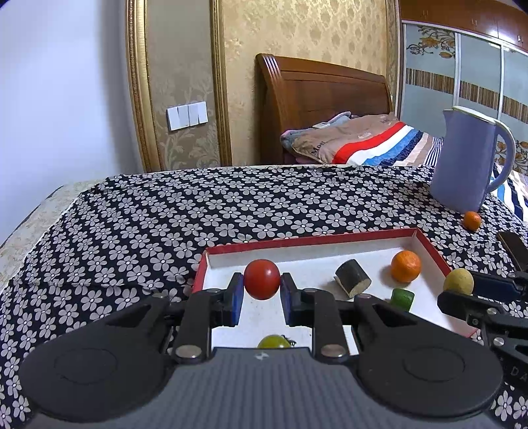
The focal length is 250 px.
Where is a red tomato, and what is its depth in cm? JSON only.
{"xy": [261, 273], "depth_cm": 14.1}
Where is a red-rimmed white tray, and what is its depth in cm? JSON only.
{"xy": [312, 259], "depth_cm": 32.9}
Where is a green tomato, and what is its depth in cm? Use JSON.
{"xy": [272, 341], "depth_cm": 20.4}
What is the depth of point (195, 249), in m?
0.357
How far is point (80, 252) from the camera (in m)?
0.349
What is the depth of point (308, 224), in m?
0.410
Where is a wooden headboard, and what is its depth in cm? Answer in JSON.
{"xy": [303, 93], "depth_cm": 122.6}
